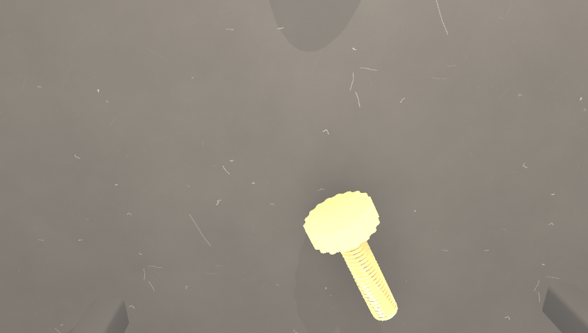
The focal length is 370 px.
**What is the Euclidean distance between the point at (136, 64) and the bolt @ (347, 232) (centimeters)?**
16.8cm

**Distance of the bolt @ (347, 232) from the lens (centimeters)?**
22.3cm

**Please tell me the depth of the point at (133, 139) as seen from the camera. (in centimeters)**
25.5cm

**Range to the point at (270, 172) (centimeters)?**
26.1cm

